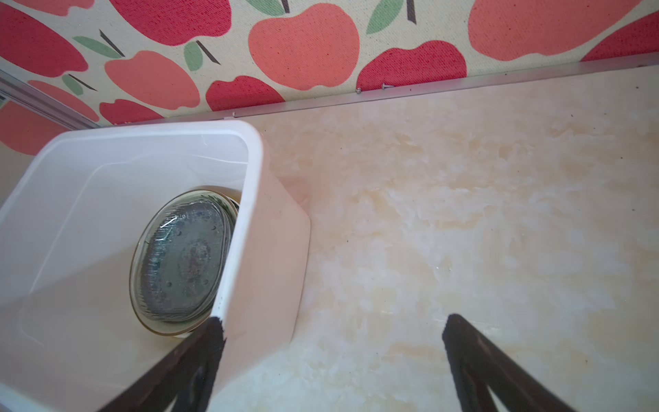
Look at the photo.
Does the plastic bin at column 99, row 181 lie closer than 90 cm to the tips of the claw? Answer yes or no. Yes
